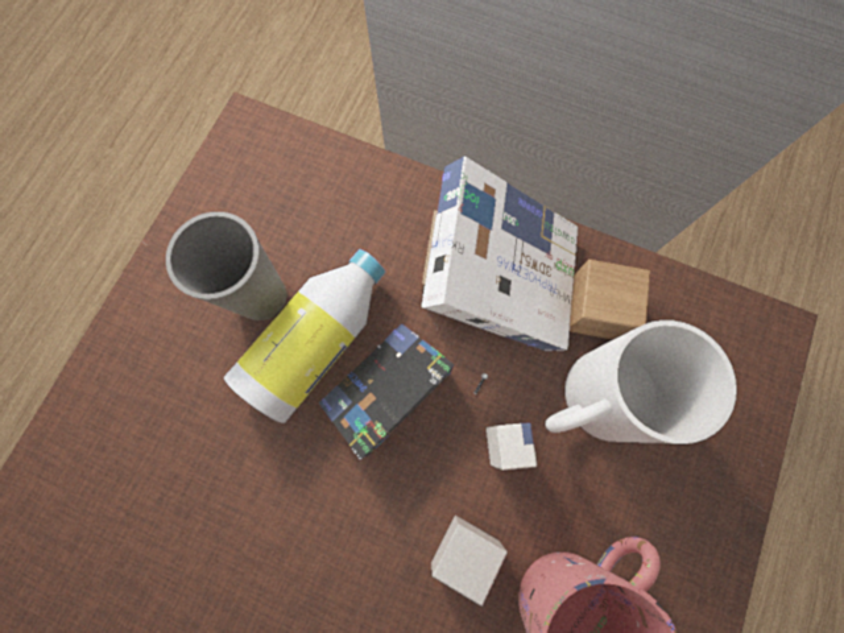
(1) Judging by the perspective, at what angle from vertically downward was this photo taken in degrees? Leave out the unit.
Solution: 14
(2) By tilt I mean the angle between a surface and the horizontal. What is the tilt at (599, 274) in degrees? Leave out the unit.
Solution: 0
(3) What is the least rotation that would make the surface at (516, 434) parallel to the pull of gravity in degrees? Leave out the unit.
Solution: 90
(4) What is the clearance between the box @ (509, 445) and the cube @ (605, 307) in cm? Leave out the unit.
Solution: 9.6
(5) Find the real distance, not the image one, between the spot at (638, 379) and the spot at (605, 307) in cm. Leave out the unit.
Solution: 8.0
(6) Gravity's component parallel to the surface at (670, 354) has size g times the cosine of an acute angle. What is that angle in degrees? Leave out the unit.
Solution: 0
